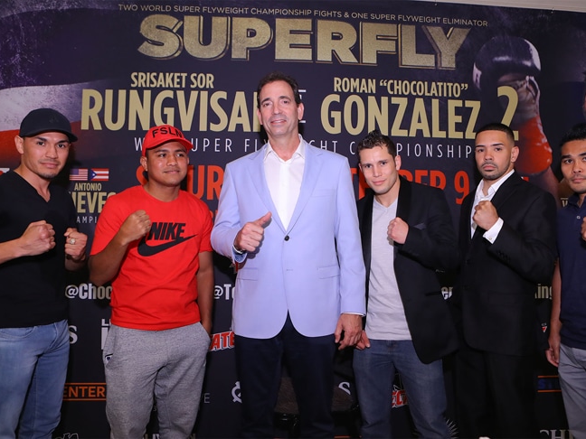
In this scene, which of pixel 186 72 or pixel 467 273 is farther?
pixel 186 72

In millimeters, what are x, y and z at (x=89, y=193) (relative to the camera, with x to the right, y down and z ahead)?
(-1463, -186, 3218)

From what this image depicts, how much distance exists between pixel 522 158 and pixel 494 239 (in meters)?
1.46

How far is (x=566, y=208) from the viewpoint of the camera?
7.73 feet

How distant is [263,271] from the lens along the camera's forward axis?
7.04 ft

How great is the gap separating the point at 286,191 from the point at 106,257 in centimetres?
95

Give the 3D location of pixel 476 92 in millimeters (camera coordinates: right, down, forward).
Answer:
(1403, -973, 3267)

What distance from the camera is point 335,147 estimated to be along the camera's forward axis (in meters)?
3.24

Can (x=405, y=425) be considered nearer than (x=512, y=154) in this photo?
No

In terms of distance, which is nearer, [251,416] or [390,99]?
[251,416]

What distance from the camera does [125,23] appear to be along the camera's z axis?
325cm

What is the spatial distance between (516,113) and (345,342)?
2.33 m

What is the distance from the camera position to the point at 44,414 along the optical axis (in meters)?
2.35

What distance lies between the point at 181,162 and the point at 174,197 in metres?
0.20

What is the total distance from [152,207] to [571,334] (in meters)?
2.31

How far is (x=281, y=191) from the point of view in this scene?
7.38 feet

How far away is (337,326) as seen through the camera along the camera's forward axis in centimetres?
214

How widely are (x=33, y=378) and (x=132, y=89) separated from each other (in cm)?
200

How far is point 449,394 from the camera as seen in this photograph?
10.4 ft

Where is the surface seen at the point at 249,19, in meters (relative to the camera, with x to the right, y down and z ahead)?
(-0.32, -1.48, 3.25)

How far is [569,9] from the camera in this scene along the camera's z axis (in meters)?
3.30
